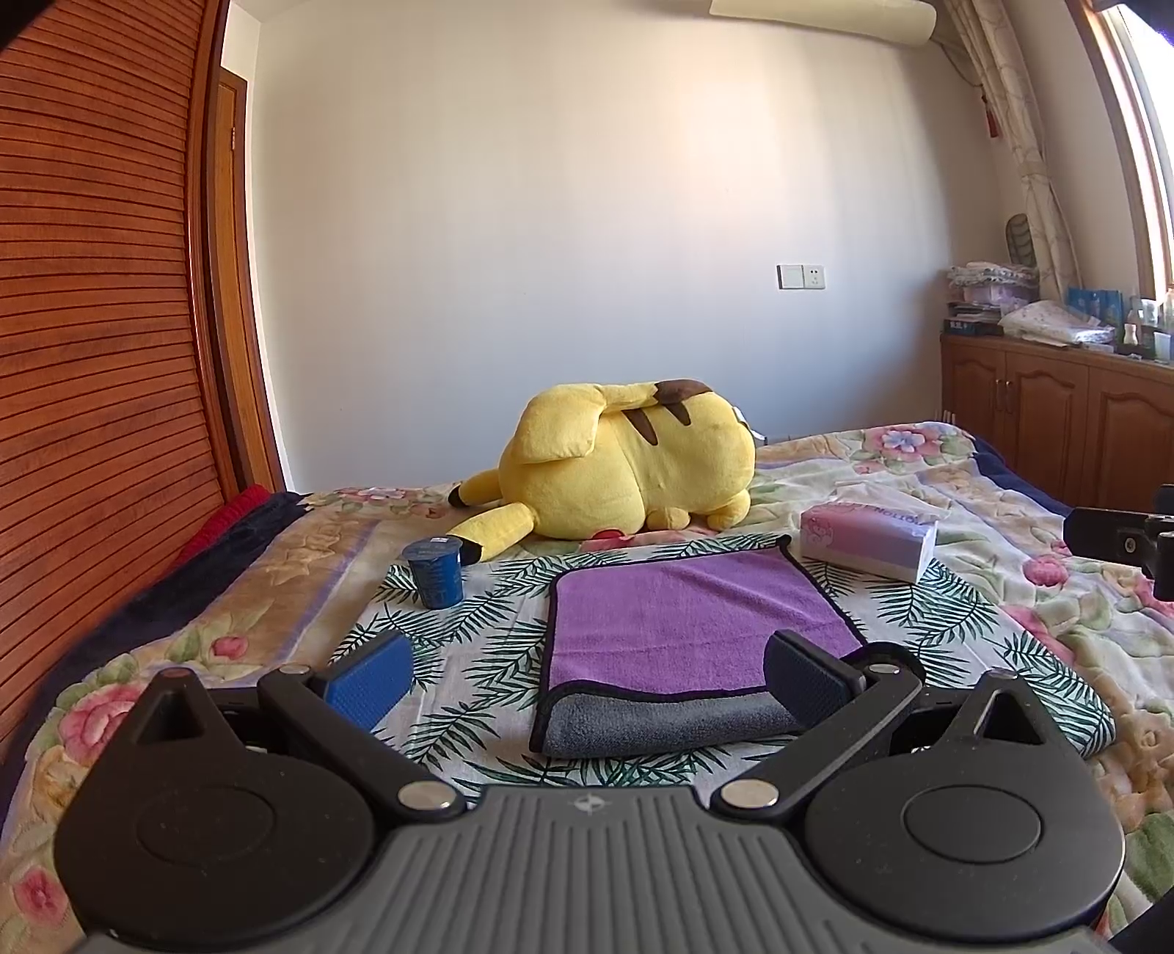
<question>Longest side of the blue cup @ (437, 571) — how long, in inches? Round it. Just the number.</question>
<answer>3</answer>
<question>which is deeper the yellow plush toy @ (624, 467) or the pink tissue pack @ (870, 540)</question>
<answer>yellow plush toy</answer>
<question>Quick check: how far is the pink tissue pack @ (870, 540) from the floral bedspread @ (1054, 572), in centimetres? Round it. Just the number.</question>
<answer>29</answer>
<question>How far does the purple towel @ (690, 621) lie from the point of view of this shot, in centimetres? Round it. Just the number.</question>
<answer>51</answer>
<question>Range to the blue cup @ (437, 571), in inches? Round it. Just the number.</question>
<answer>23</answer>
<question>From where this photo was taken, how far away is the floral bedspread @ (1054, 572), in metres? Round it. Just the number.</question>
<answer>0.51</answer>
